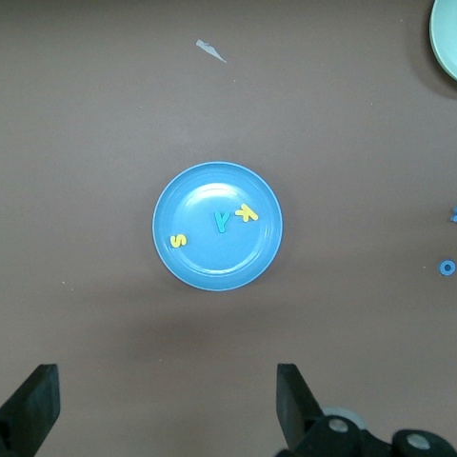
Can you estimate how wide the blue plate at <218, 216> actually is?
19.7 cm.

